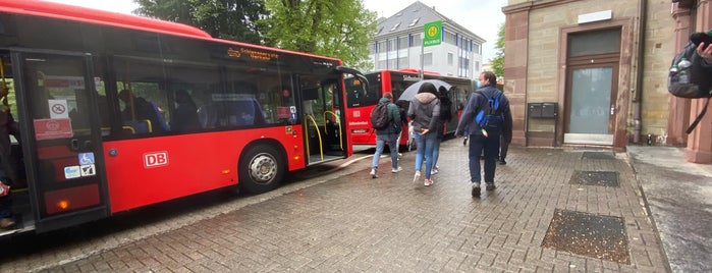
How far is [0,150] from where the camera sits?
12.3ft

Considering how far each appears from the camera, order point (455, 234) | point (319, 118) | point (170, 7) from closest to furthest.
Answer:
point (455, 234) < point (319, 118) < point (170, 7)

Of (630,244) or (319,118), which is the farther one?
(319,118)

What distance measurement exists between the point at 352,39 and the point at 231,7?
6982 mm

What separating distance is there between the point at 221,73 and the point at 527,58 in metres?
9.03

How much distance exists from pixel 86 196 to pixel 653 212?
21.1 ft

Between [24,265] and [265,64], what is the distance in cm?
406

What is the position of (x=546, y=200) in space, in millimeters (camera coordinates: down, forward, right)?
(922, 4848, 2760)

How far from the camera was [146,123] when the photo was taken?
4.47m

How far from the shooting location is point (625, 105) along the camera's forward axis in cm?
905

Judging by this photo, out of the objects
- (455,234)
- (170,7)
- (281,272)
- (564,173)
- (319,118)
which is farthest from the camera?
(170,7)

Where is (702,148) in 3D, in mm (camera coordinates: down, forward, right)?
(211, 6031, 6243)

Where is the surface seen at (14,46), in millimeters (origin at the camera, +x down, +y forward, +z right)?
(-926, 3436, -3504)

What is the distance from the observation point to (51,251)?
3.80 meters

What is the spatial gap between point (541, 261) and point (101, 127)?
5.01 meters

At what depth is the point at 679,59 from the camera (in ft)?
7.95

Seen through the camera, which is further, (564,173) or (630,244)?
(564,173)

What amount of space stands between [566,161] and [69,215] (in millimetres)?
9113

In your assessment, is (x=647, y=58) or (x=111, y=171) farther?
(x=647, y=58)

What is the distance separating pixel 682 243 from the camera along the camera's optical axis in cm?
293

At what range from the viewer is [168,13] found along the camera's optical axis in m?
17.9

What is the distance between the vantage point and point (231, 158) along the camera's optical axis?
5.48 meters

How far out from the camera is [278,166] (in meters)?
6.29
